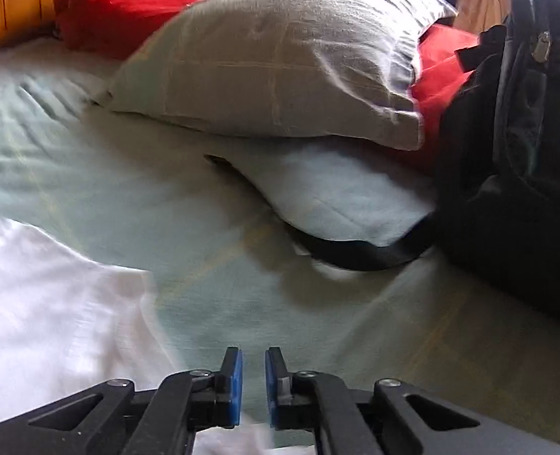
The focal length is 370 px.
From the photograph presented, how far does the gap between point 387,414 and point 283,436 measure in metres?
0.118

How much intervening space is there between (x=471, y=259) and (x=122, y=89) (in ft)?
1.580

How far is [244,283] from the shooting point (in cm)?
26.1

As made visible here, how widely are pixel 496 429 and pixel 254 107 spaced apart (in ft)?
1.257

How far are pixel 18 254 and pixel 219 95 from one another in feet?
0.897

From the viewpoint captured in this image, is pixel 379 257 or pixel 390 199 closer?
pixel 379 257

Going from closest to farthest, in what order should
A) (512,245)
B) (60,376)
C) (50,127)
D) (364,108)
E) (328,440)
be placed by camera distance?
(328,440) < (60,376) < (512,245) < (364,108) < (50,127)

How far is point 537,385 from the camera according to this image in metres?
0.213

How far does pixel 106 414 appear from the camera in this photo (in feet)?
0.223

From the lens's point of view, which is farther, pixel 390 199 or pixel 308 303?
pixel 390 199

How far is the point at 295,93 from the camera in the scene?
1.218 feet

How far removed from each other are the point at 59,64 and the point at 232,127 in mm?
566

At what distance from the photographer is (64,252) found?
10.14 inches

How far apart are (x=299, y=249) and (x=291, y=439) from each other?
15.2 centimetres

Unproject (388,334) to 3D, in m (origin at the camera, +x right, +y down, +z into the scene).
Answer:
(0.075, 0.071, 0.241)

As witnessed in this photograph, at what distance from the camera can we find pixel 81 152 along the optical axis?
38.4 cm

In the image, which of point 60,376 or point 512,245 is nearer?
point 60,376

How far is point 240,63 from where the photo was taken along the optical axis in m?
0.400

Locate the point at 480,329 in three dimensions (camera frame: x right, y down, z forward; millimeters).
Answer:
(155, 73, 252)

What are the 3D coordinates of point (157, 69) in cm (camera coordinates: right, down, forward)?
(-15.6, -21.3, 45.0)

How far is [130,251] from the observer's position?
272mm

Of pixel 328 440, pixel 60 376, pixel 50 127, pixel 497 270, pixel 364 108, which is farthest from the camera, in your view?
pixel 50 127

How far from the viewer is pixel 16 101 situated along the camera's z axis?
503mm
